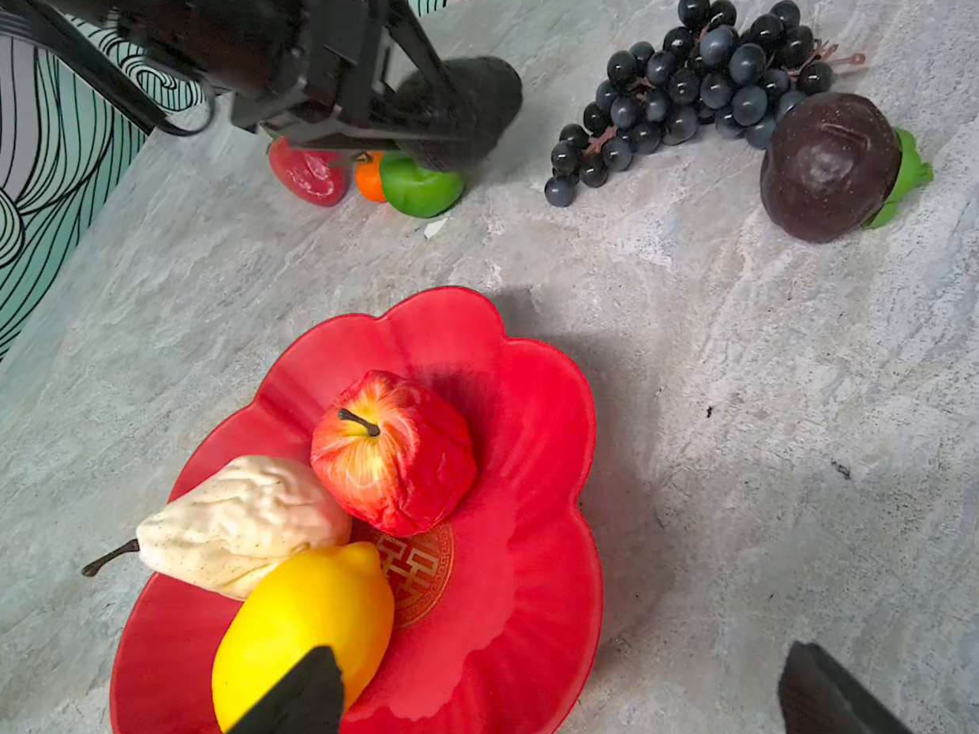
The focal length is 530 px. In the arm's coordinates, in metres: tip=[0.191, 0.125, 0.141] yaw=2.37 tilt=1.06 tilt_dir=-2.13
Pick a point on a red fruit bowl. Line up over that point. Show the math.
Red fruit bowl: pixel (471, 694)
Spot straight below the gripper: (682, 700)
Error right in the image ~ -0.085 m
Error up in the image ~ 0.003 m
Image right, in the arm's axes = (cos(yaw), sin(yaw)) = (cos(2.37), sin(2.37)) = (-0.717, 0.697)
Image up, in the arm's axes = (-sin(yaw), cos(yaw)) = (-0.697, -0.717)
Move = error right * image right + error up * image up = -0.085 * (-0.717, 0.697) + 0.003 * (-0.697, -0.717) = (0.059, -0.061) m
Goal = tip + move = (0.191, 0.125) + (0.059, -0.061) = (0.250, 0.064) m
Distance to move = sqrt(0.059**2 + (-0.061)**2) = 0.085 m
Lined up before the move (within 0.02 m)? 0.085 >= 0.02, so no
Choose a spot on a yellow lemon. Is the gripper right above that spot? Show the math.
Yellow lemon: pixel (324, 602)
Spot straight below the gripper: (682, 700)
Error right in the image ~ -0.132 m
Error up in the image ~ 0.033 m
Image right, in the arm's axes = (cos(yaw), sin(yaw)) = (cos(2.37), sin(2.37)) = (-0.717, 0.697)
Image up, in the arm's axes = (-sin(yaw), cos(yaw)) = (-0.697, -0.717)
Move = error right * image right + error up * image up = -0.132 * (-0.717, 0.697) + 0.033 * (-0.697, -0.717) = (0.072, -0.116) m
Goal = tip + move = (0.191, 0.125) + (0.072, -0.116) = (0.263, 0.009) m
Distance to move = sqrt(0.072**2 + (-0.116)**2) = 0.137 m
Lined up (within 0.02 m)? 0.137 >= 0.02, so no
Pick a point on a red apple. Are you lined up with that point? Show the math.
Red apple: pixel (392, 451)
Spot straight below the gripper: (682, 700)
Error right in the image ~ -0.101 m
Error up in the image ~ 0.086 m
Image right, in the arm's axes = (cos(yaw), sin(yaw)) = (cos(2.37), sin(2.37)) = (-0.717, 0.697)
Image up, in the arm's axes = (-sin(yaw), cos(yaw)) = (-0.697, -0.717)
Move = error right * image right + error up * image up = -0.101 * (-0.717, 0.697) + 0.086 * (-0.697, -0.717) = (0.012, -0.132) m
Goal = tip + move = (0.191, 0.125) + (0.012, -0.132) = (0.203, -0.007) m
Distance to move = sqrt(0.012**2 + (-0.132)**2) = 0.133 m
Lined up (within 0.02 m)? 0.133 >= 0.02, so no
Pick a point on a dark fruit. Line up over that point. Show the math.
Dark fruit: pixel (561, 188)
Spot straight below the gripper: (682, 700)
Error right in the image ~ -0.039 m
Error up in the image ~ 0.266 m
Image right, in the arm's axes = (cos(yaw), sin(yaw)) = (cos(2.37), sin(2.37)) = (-0.717, 0.697)
Image up, in the arm's axes = (-sin(yaw), cos(yaw)) = (-0.697, -0.717)
Move = error right * image right + error up * image up = -0.039 * (-0.717, 0.697) + 0.266 * (-0.697, -0.717) = (-0.157, -0.218) m
Goal = tip + move = (0.191, 0.125) + (-0.157, -0.218) = (0.034, -0.093) m
Distance to move = sqrt((-0.157)**2 + (-0.218)**2) = 0.269 m
Lined up before the move (within 0.02 m)? 0.269 >= 0.02, so no
